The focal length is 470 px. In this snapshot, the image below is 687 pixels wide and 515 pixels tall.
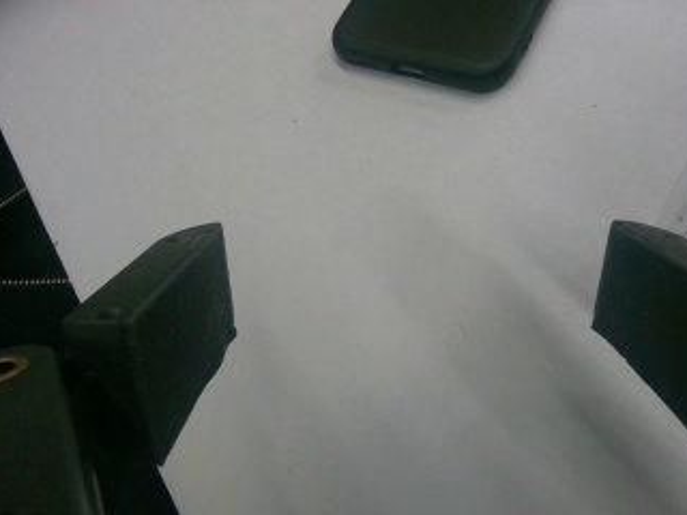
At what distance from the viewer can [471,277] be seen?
142mm

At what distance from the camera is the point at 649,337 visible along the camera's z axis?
79mm

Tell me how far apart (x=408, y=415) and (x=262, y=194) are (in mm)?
100

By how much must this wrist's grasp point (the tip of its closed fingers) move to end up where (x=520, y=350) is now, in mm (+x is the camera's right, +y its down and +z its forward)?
(32, 20, 18)

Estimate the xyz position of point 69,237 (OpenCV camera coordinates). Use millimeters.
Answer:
(-119, -9, 214)

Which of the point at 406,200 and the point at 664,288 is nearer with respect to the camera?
the point at 664,288

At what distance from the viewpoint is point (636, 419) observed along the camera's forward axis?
0.113 m

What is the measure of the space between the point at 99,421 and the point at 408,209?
0.113 metres

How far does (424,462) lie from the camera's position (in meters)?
0.128

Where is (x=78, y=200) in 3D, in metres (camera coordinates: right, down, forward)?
(-0.119, -0.026, 0.221)

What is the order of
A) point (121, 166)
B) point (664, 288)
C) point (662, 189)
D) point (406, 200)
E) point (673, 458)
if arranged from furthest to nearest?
point (121, 166) > point (406, 200) > point (662, 189) > point (673, 458) > point (664, 288)

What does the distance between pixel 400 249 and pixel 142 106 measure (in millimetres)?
155

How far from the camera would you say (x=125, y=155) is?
0.222 meters

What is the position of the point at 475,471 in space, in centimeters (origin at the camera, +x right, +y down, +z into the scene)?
(3.6, 5.7, 12.2)

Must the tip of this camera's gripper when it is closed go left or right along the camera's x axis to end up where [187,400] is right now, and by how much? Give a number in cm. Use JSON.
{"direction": "left", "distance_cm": 4.5}

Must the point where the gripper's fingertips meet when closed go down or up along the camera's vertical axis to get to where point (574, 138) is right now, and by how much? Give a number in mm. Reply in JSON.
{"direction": "up", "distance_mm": 46}

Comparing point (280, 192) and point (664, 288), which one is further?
point (280, 192)

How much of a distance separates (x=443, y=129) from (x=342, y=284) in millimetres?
66

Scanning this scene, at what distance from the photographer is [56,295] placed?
0.747 ft

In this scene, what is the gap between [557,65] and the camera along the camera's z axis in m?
0.159

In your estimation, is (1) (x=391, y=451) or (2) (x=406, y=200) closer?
(1) (x=391, y=451)

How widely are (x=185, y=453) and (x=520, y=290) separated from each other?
11.8 centimetres

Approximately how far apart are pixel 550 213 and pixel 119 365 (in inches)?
4.86

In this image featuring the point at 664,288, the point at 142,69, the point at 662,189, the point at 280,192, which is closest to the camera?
the point at 664,288

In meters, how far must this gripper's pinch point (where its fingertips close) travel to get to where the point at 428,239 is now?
0.044

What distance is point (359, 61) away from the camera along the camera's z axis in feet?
0.612

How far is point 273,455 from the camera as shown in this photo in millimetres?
144
